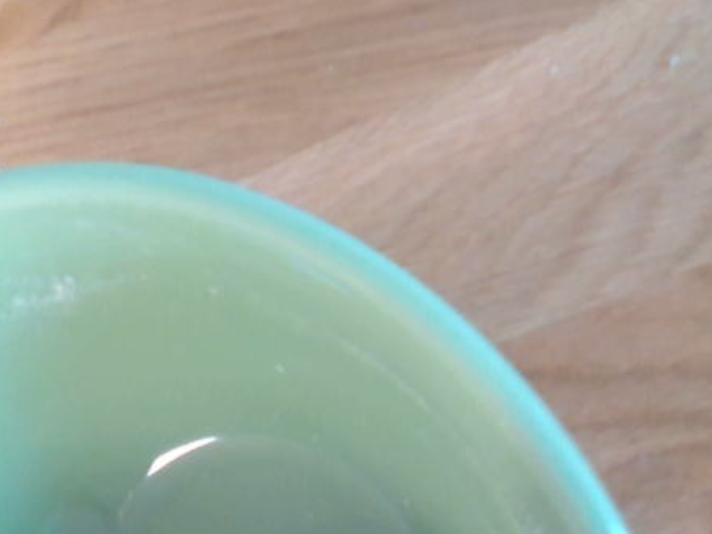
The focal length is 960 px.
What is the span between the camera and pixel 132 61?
0.198 meters

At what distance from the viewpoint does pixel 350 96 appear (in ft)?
0.601

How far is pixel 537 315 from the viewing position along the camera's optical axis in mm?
171

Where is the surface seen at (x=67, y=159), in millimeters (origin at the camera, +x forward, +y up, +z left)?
(203, 23, 61)

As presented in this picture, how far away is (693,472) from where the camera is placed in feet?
0.536

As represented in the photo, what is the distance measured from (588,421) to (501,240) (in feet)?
0.114

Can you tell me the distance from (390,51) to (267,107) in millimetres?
27

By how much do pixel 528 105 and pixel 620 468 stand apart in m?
0.065

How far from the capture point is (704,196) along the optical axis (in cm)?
16.4

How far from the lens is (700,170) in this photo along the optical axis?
165 mm

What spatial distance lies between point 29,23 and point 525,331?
12.4cm

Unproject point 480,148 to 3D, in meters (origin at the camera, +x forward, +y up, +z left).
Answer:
(0.176, 0.022, -0.023)

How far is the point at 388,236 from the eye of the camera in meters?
0.180

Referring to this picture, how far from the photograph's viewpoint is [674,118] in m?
0.166

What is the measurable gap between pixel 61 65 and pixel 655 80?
0.120 meters

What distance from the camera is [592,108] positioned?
17.0 centimetres

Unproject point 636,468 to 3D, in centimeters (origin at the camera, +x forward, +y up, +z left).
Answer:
(16.6, -3.4, -4.7)

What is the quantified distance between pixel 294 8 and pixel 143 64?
34mm
